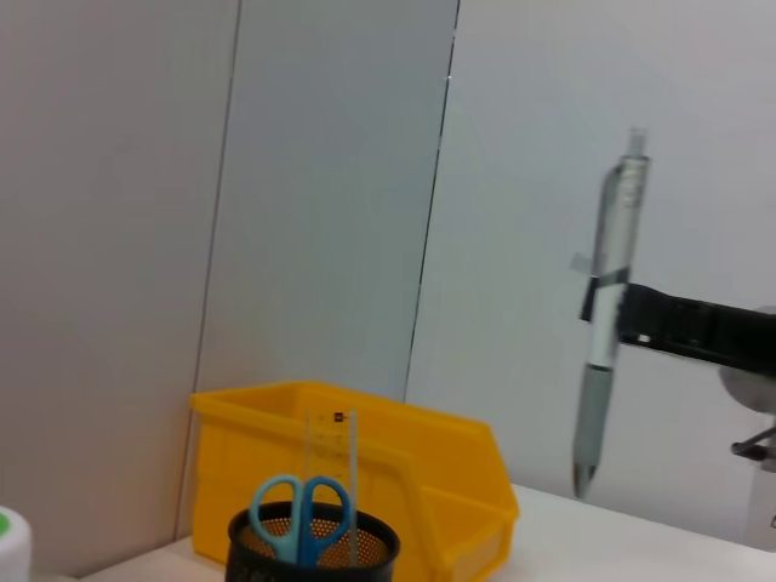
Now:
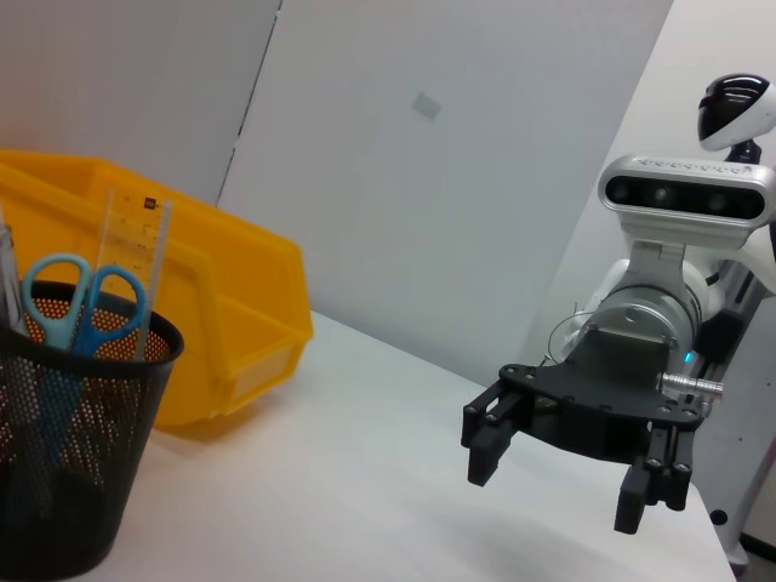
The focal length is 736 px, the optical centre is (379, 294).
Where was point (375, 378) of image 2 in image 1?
[596, 549]
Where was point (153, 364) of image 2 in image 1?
[375, 567]
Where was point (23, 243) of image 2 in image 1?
[250, 468]
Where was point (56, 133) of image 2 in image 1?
[263, 366]
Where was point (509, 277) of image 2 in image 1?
[717, 415]
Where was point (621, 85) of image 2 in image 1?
out of view
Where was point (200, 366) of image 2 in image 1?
[417, 561]
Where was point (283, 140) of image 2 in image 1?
[454, 324]
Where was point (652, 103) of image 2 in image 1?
out of view
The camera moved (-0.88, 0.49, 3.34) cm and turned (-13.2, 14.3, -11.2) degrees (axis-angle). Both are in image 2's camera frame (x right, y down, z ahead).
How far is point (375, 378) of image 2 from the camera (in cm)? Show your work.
In image 1: (596, 549)
Lens distortion: small
Corrected for the turn = (596, 549) rotated by (13.2, -14.3, 11.2) degrees = (368, 382)
Parallax in x = 368 - 375 = -7 px, too small to triangulate
Depth by eye ≈ 71.1 cm
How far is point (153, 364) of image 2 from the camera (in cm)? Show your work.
In image 1: (375, 567)
Lens distortion: small
Corrected for the turn = (375, 567) rotated by (13.2, -14.3, 11.2) degrees = (156, 370)
Parallax in y = 370 - 364 = 6 px, too small to triangulate
Depth by eye ≈ 30.2 cm
